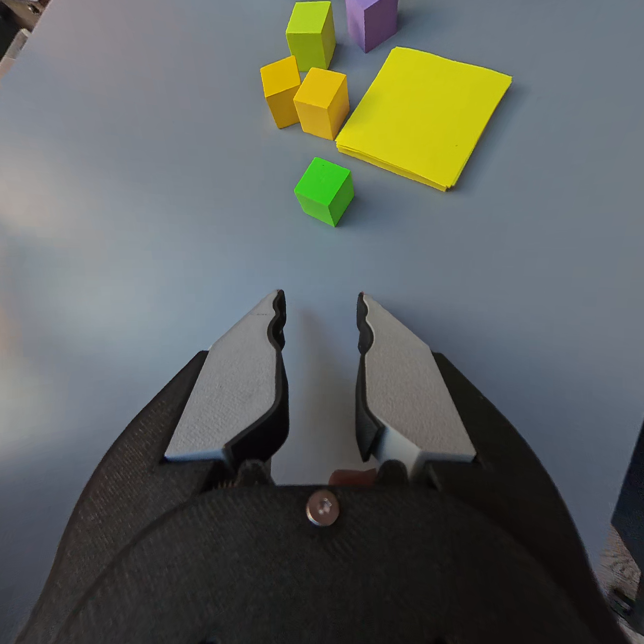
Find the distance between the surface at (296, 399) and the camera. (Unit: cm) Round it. It's about 16 centimeters away.
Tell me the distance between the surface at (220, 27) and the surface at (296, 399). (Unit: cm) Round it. That's roughly 31 centimeters.
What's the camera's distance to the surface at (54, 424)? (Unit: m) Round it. Estimated at 0.19 meters.
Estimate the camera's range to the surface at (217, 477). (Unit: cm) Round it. I'd estimate 6 centimeters.
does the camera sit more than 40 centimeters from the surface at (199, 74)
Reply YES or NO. NO
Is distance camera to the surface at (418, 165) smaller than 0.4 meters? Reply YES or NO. YES
